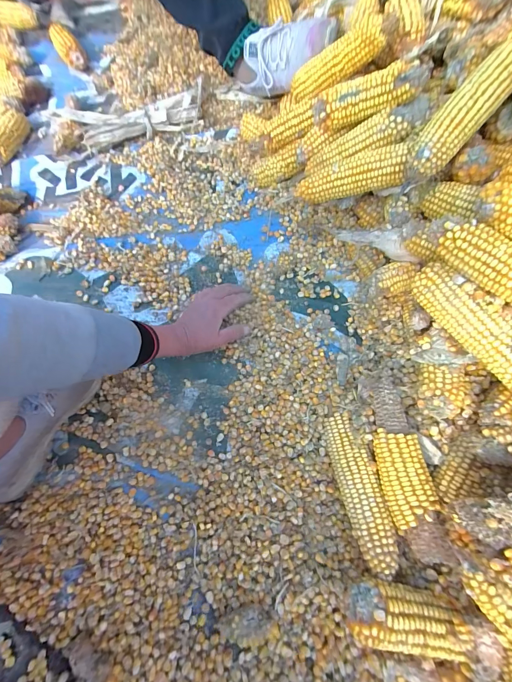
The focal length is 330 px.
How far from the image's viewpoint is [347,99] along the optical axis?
17.15 inches

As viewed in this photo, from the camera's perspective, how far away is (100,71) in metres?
0.755

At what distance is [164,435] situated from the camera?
1.525ft

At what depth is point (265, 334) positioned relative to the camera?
0.494 m

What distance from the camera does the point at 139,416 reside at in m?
0.474

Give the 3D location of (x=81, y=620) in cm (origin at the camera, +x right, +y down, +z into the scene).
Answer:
(-20.5, 32.7, 38.1)

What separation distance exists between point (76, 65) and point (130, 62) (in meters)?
0.122

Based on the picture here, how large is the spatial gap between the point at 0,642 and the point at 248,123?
33.48 inches

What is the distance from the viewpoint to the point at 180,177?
639mm

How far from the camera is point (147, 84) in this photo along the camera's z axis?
71.6 cm

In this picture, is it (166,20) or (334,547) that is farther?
(166,20)

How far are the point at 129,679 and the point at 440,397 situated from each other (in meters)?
0.444

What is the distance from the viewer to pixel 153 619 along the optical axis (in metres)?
0.370

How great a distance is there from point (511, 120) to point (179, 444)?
595mm

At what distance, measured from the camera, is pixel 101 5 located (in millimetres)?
830

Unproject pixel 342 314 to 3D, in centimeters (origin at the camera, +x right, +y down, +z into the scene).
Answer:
(14.0, -4.3, 52.6)

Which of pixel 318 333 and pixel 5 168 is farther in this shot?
pixel 5 168

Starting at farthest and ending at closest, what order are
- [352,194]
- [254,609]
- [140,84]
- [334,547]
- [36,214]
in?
1. [140,84]
2. [36,214]
3. [352,194]
4. [334,547]
5. [254,609]

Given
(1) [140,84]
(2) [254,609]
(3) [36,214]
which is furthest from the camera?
(1) [140,84]

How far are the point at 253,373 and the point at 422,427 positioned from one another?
23.3cm

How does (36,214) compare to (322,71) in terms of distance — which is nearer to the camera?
(322,71)

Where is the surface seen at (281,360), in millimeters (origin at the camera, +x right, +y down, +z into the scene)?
(38, 28, 479)

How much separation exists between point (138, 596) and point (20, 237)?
63.4cm
